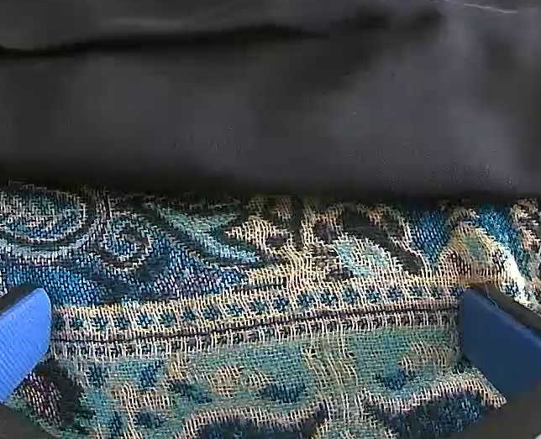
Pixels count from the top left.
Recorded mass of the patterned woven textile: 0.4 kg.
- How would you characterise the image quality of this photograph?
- Somewhat grainy and low in resolution.
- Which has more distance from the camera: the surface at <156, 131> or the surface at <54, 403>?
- The surface at <156, 131>
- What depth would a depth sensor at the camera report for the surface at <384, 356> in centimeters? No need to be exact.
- 15cm
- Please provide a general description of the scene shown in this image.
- A woven textile with an ornate, swirling pattern fills the lower part of the view, while a smooth, dark material lies across the top. Two gripper fingers extend inward from the left and right edges.
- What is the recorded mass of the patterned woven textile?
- The recorded mass of the patterned woven textile is 0.4 kg.
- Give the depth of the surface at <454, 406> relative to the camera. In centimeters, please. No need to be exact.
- 15cm
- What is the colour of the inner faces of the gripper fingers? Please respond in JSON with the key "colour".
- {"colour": "blue"}
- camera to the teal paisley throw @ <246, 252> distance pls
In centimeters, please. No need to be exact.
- 16cm
